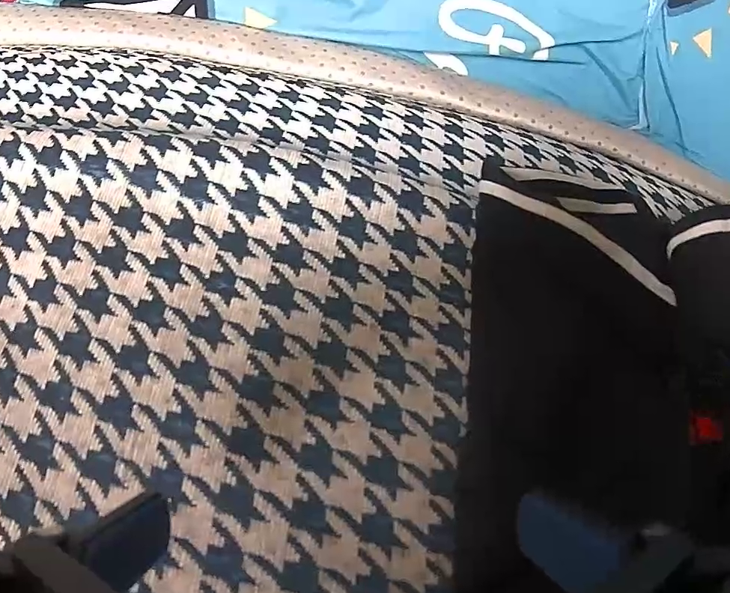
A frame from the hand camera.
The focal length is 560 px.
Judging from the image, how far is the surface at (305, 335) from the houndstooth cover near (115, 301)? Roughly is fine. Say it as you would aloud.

Eight centimetres

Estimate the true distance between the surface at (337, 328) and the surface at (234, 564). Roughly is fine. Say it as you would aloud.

Ten centimetres

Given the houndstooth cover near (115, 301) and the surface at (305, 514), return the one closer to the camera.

The surface at (305, 514)

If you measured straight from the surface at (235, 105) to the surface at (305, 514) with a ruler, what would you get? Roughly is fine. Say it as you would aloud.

Twenty-three centimetres

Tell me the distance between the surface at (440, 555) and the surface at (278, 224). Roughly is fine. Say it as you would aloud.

Sixteen centimetres

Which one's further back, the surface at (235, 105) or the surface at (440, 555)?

The surface at (235, 105)

